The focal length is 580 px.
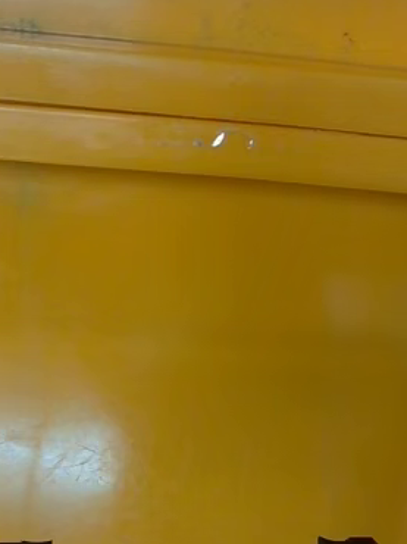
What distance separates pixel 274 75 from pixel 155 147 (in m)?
0.037

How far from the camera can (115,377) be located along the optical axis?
0.256 m

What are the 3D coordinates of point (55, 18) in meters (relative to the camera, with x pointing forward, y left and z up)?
(0.206, 0.053, 0.090)

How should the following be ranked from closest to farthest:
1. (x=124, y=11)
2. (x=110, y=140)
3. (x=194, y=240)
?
(x=110, y=140), (x=124, y=11), (x=194, y=240)

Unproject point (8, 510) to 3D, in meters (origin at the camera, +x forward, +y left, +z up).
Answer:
(0.277, 0.096, -0.117)

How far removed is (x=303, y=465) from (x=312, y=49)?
18.7cm

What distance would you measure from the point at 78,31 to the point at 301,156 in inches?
3.97

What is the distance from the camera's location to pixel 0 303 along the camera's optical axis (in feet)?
0.789

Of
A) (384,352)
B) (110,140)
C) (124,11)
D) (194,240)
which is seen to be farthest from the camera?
(384,352)

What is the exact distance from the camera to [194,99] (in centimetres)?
15.7

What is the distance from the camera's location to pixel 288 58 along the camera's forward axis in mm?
216

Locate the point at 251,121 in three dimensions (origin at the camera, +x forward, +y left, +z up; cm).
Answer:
(16.0, -1.3, 4.1)

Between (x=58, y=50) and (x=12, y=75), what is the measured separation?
1.4 centimetres

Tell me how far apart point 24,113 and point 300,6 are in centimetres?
11.3

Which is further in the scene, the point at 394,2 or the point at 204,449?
the point at 204,449

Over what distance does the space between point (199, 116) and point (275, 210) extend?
3.32 inches

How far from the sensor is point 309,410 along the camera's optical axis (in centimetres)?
26.8

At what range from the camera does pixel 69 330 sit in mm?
247

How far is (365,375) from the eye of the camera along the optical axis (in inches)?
10.39

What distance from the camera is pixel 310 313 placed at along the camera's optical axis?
252 mm

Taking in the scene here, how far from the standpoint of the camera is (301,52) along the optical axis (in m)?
0.215

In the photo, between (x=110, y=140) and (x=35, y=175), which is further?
(x=35, y=175)

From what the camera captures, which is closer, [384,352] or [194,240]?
[194,240]
